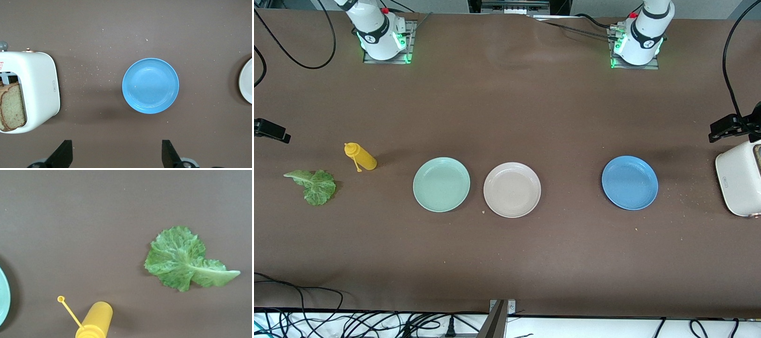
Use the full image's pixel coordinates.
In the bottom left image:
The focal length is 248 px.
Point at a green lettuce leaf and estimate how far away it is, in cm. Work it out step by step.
Position in the image: (185, 261)
Endpoints: (155, 238), (210, 286)
Apparent size = sqrt((210 - 155)**2 + (286 - 238)**2) = 73 px
Physical size ~ 14.3 cm
Depth = focal length * physical size / apparent size = 248 * 14.3 / 73 = 48.6 cm
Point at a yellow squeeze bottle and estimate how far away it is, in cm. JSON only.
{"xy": [93, 328], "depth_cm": 38.5}
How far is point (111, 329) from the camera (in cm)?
53.4
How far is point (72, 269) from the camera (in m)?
0.507
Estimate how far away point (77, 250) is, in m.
0.498
